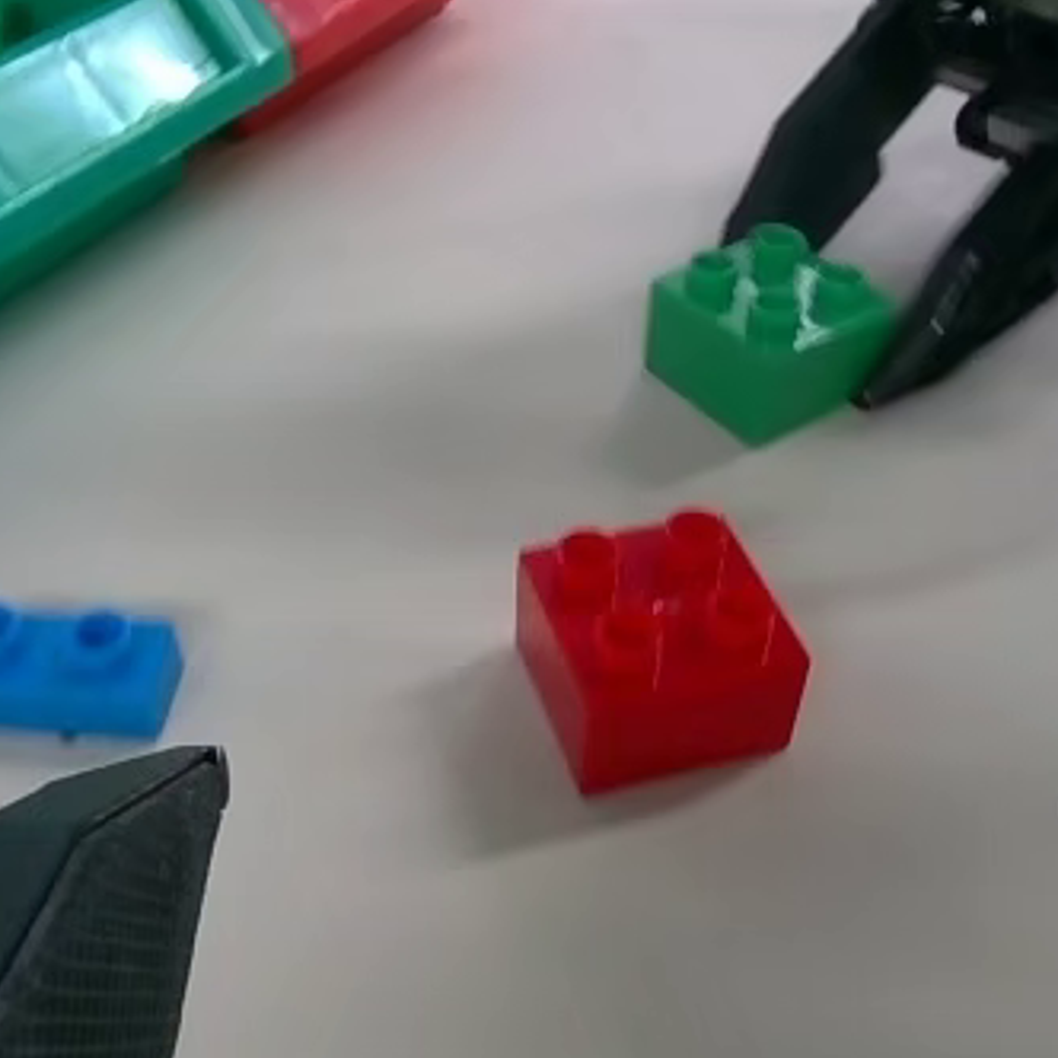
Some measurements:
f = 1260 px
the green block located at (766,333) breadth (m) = 0.04
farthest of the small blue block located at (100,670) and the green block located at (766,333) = green block
